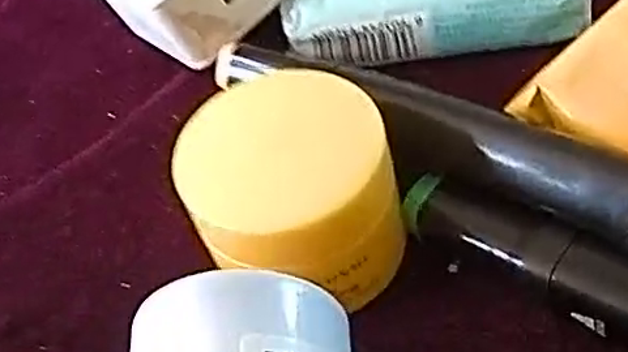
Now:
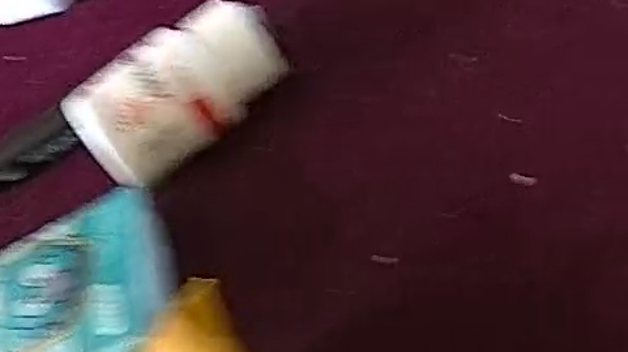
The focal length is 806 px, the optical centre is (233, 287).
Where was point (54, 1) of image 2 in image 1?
out of view
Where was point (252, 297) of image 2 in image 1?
out of view
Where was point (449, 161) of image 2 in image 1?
out of view
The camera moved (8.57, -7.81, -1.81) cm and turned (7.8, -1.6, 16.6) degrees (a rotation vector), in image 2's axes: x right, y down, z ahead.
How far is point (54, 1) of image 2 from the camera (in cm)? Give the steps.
In image 1: out of view, so can't triangulate
Estimated depth ≈ 31.9 cm
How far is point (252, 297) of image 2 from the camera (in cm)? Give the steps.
In image 1: out of view, so can't triangulate
Estimated depth ≈ 19.8 cm
